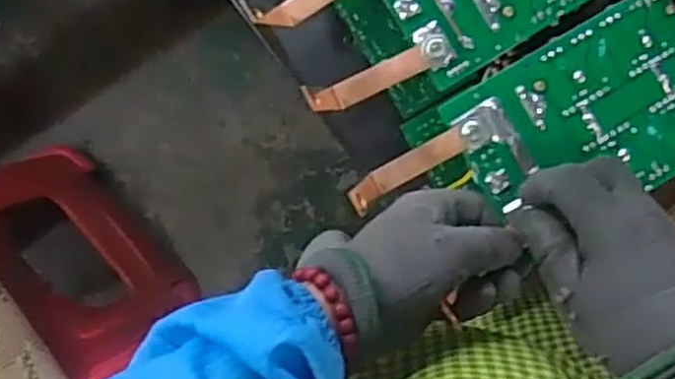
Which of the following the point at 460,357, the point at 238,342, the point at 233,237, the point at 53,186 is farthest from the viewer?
the point at 233,237

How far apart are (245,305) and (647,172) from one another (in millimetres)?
261

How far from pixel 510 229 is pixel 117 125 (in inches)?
37.90

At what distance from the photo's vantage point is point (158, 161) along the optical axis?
1289mm

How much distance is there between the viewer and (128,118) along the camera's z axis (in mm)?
1279

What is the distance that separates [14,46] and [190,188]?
365mm

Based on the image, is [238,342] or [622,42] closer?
[238,342]

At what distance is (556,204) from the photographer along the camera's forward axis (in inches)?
16.11

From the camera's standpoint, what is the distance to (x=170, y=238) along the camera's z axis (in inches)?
51.11

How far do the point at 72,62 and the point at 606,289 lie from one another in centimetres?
114.5

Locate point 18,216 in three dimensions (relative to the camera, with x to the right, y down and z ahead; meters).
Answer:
(-0.454, 0.035, 1.159)

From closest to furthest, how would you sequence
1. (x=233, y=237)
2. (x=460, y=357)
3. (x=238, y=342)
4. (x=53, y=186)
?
(x=238, y=342) < (x=460, y=357) < (x=53, y=186) < (x=233, y=237)

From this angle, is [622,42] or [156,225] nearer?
[622,42]

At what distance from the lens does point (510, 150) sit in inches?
17.97

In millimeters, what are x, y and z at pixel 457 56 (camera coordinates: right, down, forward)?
(73, -81, 453)

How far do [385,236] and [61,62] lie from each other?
1.060 meters

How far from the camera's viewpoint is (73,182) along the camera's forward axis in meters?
1.143

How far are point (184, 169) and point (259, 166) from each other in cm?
12.0

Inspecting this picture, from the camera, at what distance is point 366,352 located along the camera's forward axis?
0.397m

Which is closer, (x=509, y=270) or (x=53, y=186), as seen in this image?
(x=509, y=270)

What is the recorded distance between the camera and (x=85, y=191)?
1.164m

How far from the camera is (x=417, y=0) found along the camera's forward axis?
45.6 centimetres

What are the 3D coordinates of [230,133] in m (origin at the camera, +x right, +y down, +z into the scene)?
(-0.175, -0.095, 1.286)
